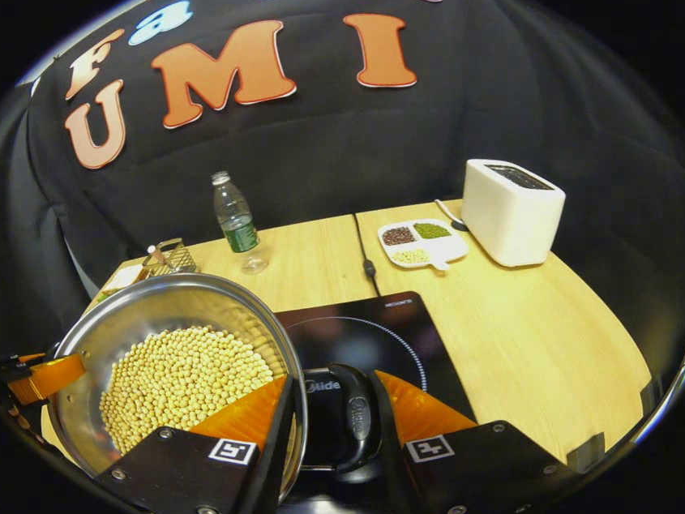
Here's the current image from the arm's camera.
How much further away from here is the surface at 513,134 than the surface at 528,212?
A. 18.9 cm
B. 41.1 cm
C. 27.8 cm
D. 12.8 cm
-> C. 27.8 cm
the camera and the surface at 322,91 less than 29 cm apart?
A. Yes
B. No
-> B. No
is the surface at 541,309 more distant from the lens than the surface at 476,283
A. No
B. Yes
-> A. No
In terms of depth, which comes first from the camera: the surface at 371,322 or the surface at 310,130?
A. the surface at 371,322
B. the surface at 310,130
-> A. the surface at 371,322
